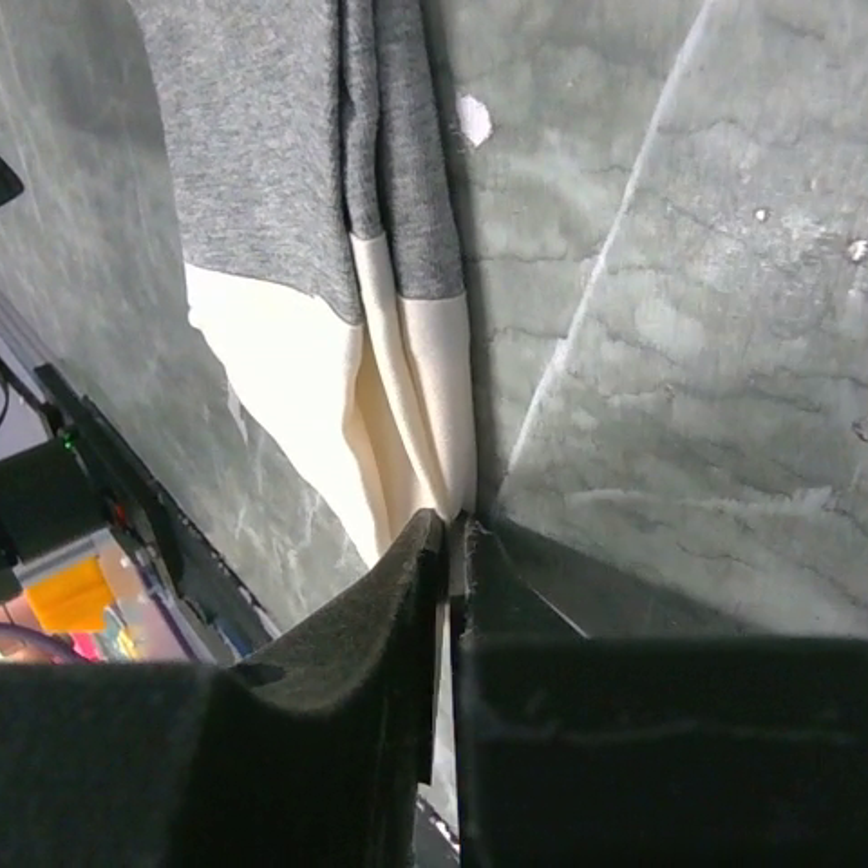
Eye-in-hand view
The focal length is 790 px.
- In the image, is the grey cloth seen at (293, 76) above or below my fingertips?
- In the image, the grey cloth seen at (293, 76) is above the fingertips.
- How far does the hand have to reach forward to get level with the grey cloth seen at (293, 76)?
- 3.3 centimetres from the fingertips.
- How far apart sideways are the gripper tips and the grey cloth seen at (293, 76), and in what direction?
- It's 2.3 centimetres left.
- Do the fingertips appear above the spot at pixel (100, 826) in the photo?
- Yes.
